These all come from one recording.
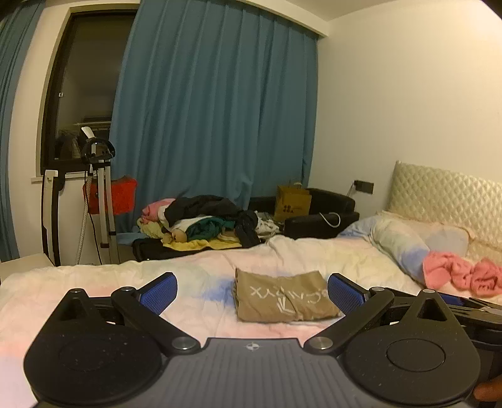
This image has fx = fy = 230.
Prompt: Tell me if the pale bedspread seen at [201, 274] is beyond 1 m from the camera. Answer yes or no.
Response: no

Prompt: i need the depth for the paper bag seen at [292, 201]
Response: Around 1.96 m.

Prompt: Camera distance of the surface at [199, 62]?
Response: I'd estimate 1.63 m.

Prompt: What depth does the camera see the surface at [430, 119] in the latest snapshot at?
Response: Roughly 1.18 m from the viewpoint.

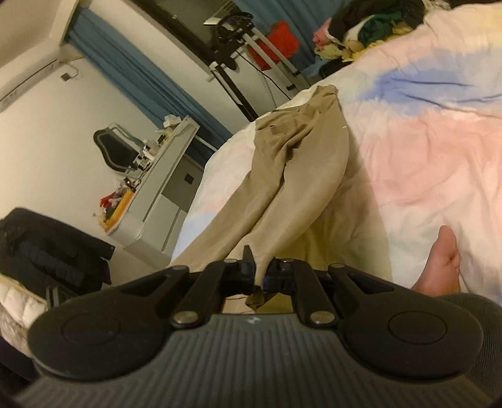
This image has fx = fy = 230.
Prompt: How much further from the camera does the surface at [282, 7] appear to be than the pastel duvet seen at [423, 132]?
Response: 0.86 m, approximately.

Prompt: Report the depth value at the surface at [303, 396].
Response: I'd say 0.03 m.

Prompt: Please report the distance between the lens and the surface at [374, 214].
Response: I'd say 0.30 m.

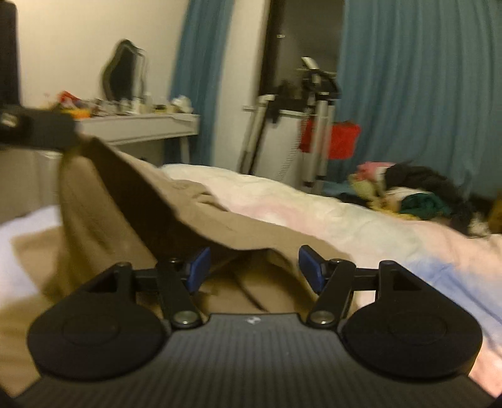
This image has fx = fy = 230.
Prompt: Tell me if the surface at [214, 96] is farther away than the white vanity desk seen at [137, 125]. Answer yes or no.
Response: yes

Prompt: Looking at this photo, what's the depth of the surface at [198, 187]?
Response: That's 0.45 m.

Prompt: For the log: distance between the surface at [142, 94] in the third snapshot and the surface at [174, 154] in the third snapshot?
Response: Somewhere around 0.56 m.

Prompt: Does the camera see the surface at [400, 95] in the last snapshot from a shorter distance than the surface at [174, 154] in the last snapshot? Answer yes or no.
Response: yes

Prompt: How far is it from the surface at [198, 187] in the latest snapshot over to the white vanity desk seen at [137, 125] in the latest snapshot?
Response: Somewhere around 1.01 m.

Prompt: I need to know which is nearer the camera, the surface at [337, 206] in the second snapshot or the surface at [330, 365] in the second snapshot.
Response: The surface at [330, 365] in the second snapshot is closest.

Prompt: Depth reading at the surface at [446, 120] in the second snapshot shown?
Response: Somewhere near 0.28 m.

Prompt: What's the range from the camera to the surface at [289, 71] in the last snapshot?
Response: I'd say 1.54 m.

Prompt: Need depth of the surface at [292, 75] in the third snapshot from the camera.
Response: It's roughly 1.55 m from the lens.

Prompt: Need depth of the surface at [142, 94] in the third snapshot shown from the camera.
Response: I'd estimate 1.48 m.

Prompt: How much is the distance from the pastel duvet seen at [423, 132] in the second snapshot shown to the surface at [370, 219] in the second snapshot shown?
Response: It comes to 0.20 m.

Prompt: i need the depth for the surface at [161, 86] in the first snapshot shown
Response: Somewhere near 1.55 m.

